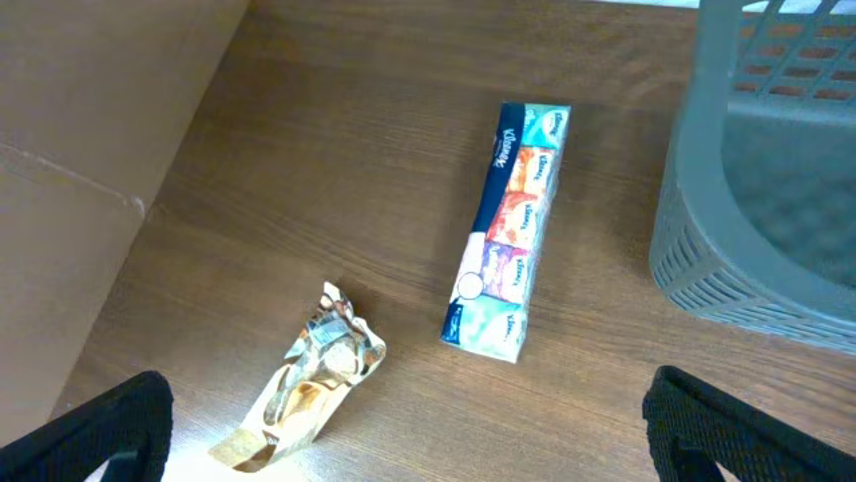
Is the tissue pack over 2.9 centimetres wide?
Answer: Yes.
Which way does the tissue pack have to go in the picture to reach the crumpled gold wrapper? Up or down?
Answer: Down.
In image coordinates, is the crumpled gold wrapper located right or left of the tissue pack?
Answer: Left.
